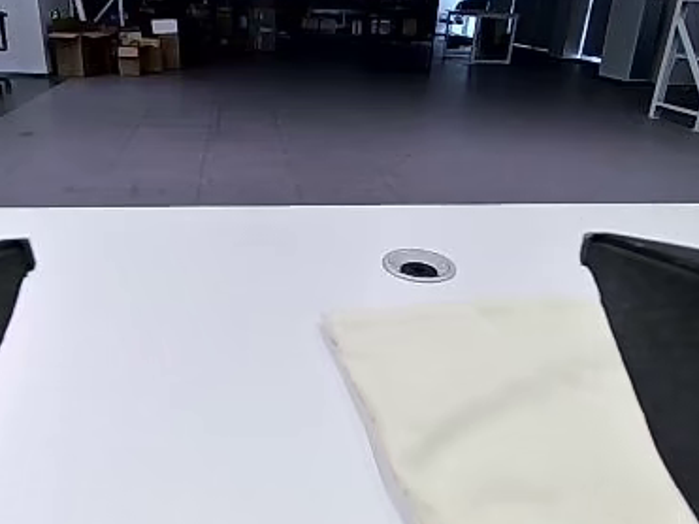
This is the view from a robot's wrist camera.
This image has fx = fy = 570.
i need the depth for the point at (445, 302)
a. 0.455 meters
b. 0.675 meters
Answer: a
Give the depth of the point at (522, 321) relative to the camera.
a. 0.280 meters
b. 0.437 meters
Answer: b
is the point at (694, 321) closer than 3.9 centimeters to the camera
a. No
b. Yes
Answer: a
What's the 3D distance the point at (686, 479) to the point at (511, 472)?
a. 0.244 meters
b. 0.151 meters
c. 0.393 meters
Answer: a
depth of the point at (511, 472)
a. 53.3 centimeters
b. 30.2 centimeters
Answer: b
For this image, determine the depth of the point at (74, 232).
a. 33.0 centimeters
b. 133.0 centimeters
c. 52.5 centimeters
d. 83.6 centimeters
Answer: c
